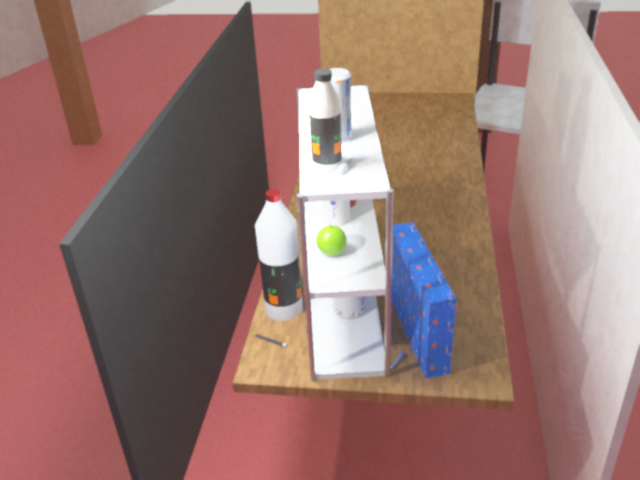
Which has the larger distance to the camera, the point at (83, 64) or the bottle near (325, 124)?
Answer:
the point at (83, 64)
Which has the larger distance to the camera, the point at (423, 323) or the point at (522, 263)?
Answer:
the point at (522, 263)
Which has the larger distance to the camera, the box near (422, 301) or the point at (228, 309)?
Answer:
the point at (228, 309)
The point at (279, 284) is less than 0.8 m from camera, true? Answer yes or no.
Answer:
no
